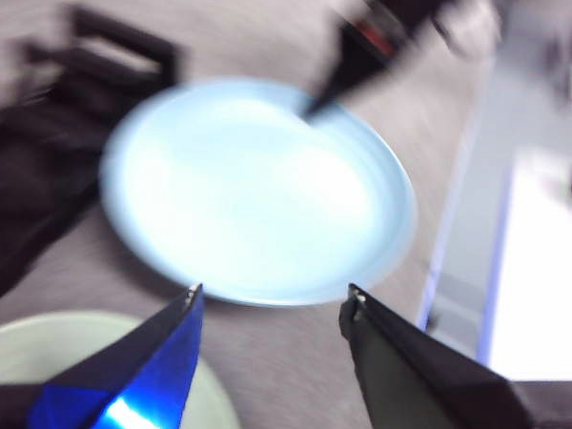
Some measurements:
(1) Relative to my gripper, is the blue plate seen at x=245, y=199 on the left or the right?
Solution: Easy: left.
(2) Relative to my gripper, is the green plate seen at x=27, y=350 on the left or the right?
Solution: Easy: left.
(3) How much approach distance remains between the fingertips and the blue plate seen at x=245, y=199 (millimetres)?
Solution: About 237mm along the axis.
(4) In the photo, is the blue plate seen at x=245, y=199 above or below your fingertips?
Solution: In the photo, the blue plate seen at x=245, y=199 is above the fingertips.
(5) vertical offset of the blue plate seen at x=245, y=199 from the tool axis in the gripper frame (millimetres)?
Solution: It's 46mm down in the gripper's frame.
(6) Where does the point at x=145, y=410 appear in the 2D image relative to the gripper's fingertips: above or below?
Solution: In the 2D image, the point at x=145, y=410 is below the gripper's fingertips.
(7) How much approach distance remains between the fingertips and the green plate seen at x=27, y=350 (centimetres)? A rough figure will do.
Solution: Something like 11cm.
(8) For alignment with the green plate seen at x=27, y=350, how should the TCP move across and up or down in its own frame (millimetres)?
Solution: The gripper should go 153mm left and 102mm down.
